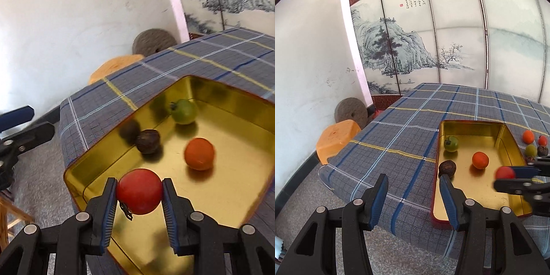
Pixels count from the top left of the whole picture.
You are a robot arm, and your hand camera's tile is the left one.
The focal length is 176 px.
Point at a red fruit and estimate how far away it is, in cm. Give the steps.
Location: (139, 192)
Edge pixels: (119, 202), (161, 181)
Span in the image = √((161 - 119)² + (202 - 181)²) = 47 px
Real span ≈ 3.0 cm
Depth = focal length · real span / span in the image = 176 · 3.0 / 47 = 11.2 cm
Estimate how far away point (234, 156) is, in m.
0.189
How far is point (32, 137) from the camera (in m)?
0.131
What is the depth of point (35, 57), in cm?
122.5
